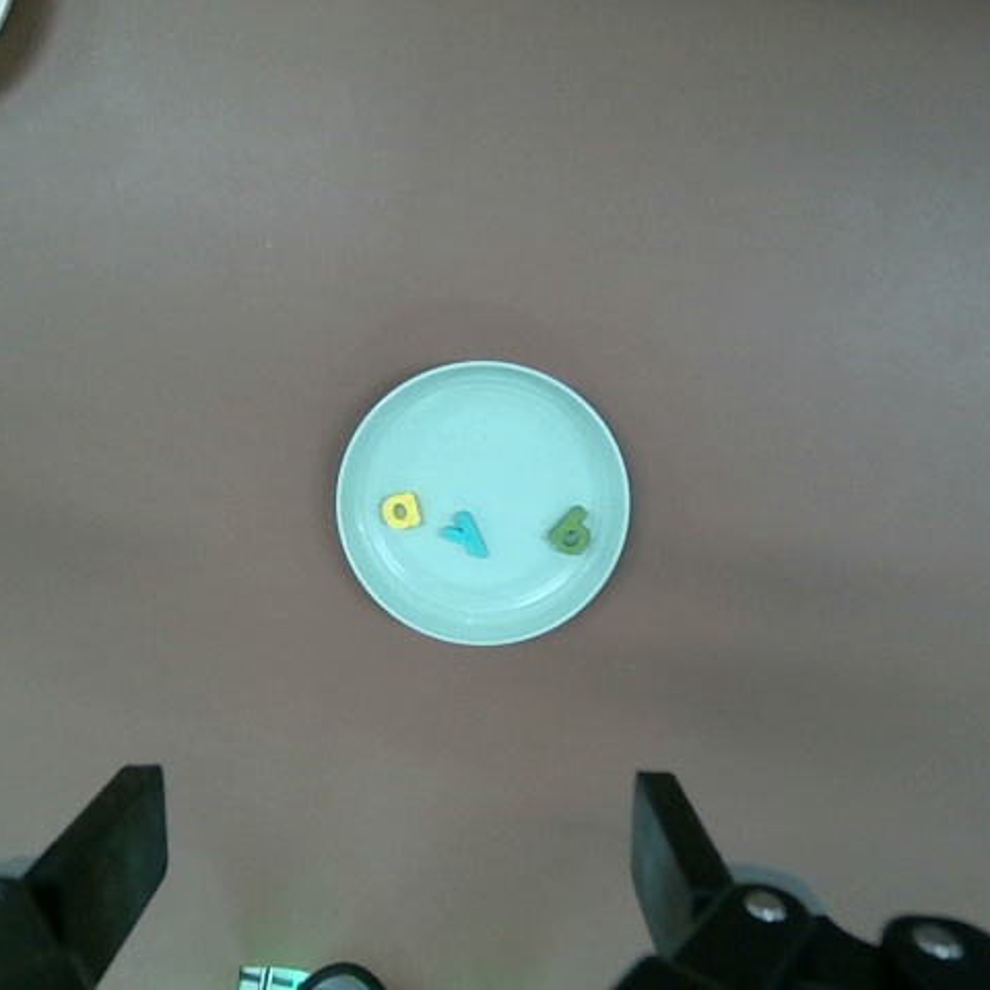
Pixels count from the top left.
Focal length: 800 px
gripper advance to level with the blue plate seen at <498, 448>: 0.40 meters
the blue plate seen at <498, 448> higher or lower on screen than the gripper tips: Higher
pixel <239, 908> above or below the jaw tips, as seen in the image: Below
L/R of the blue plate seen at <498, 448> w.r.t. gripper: Right
